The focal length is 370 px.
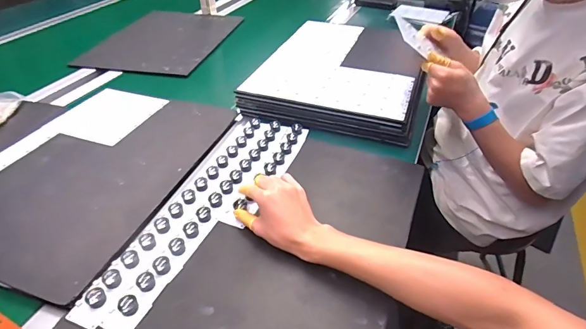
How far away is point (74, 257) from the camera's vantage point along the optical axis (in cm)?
50.8

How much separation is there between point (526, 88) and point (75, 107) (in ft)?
3.04

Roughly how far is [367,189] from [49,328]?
475 mm

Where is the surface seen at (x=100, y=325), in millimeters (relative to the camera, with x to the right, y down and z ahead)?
(-231, 193, 440)

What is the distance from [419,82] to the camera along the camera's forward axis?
80.0 centimetres

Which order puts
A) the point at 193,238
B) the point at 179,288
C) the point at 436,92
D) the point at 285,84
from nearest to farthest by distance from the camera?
the point at 179,288 < the point at 193,238 < the point at 436,92 < the point at 285,84

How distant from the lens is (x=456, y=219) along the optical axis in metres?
0.81

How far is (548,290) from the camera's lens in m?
1.42

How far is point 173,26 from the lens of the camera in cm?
122.1

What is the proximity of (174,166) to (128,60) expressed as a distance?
518 mm

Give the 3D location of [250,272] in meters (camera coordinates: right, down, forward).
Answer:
(-0.057, 0.146, 0.496)

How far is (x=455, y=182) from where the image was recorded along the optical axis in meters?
0.81

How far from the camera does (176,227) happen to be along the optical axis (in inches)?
21.88

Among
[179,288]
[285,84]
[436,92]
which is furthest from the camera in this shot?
[285,84]

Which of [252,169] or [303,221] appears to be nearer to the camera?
[303,221]

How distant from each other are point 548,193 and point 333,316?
0.45 meters

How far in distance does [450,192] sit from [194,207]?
1.827 feet

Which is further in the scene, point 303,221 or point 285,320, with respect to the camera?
point 303,221

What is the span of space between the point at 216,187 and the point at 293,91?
274 millimetres

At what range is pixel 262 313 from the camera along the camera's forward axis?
0.45 metres

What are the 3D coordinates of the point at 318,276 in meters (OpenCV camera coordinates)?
(0.034, 0.150, 0.493)

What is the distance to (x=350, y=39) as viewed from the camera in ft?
3.20

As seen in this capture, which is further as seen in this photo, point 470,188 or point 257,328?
point 470,188
